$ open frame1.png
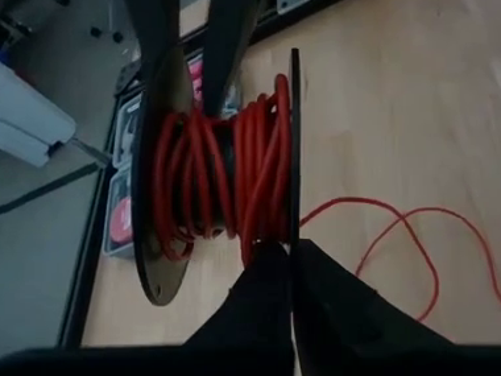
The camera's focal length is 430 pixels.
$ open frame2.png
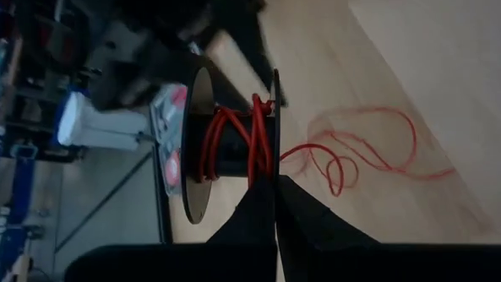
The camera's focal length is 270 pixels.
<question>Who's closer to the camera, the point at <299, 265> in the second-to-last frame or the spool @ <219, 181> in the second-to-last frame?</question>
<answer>It's the point at <299, 265> in the second-to-last frame.</answer>
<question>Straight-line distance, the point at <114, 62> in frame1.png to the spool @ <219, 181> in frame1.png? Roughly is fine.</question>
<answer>Just about 2.97 m.</answer>
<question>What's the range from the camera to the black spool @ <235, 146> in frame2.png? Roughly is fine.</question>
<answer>Close to 0.12 m.</answer>
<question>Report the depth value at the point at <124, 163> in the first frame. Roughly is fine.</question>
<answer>Its depth is about 0.57 m.</answer>
